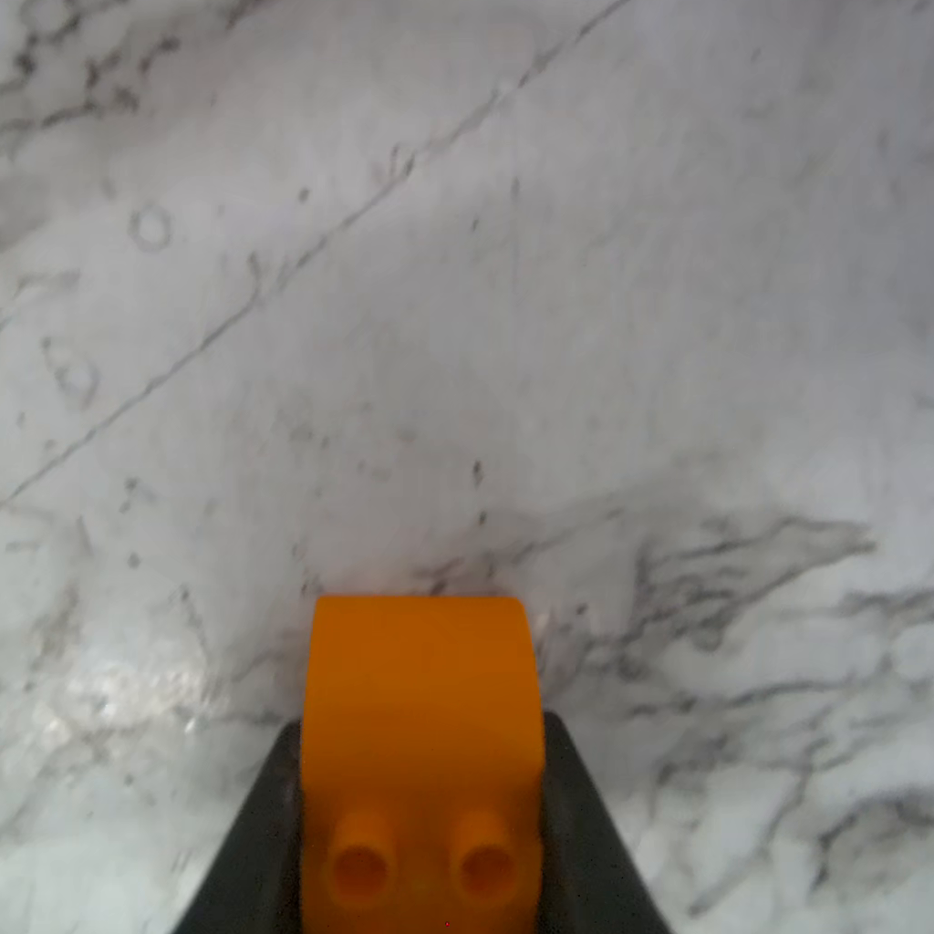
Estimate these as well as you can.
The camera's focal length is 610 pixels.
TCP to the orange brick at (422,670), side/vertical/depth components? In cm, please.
0.1 to the right, 2.4 up, 0.4 back

